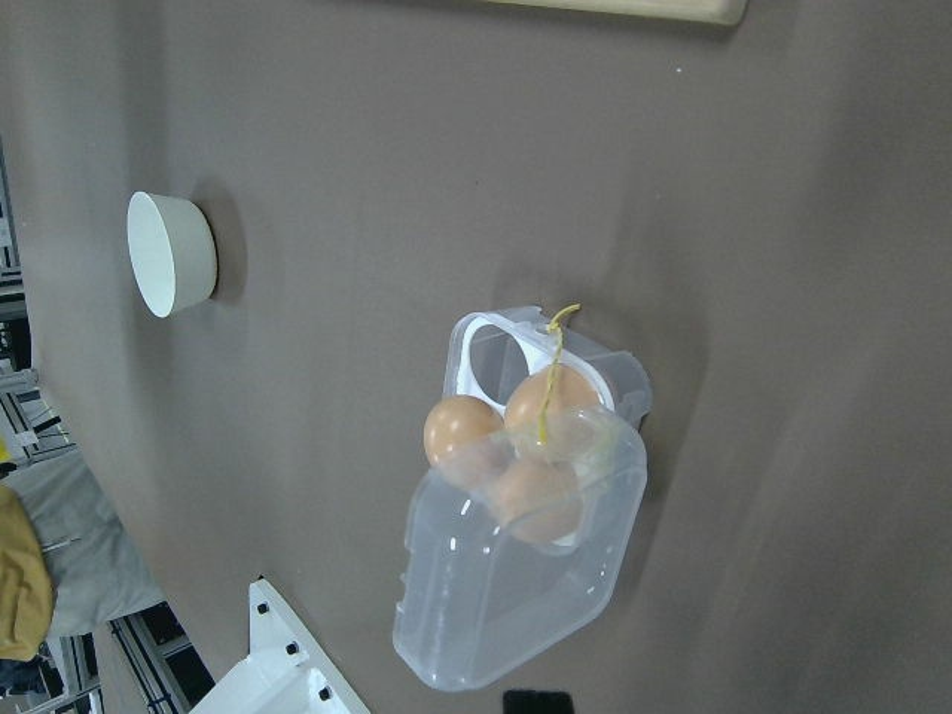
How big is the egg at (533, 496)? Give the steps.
Actual size: about 2.8 cm
Edge pixels: (533, 460), (533, 543)
Apparent size = 543 - 460 = 83 px
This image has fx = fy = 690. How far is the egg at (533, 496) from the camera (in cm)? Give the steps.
Distance from the camera = focal length * actual size / apparent size = 690 * 2.8 / 83 = 23.3 cm
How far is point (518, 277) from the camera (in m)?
0.365
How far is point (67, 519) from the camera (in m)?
1.451
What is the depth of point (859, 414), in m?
0.250
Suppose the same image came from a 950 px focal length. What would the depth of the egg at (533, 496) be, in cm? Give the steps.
Distance from the camera = focal length * actual size / apparent size = 950 * 2.8 / 83 = 32.0 cm
